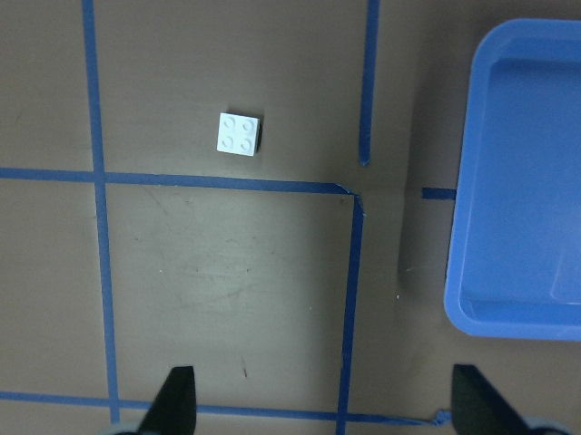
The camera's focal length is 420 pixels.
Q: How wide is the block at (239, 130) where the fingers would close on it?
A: 3.5 centimetres
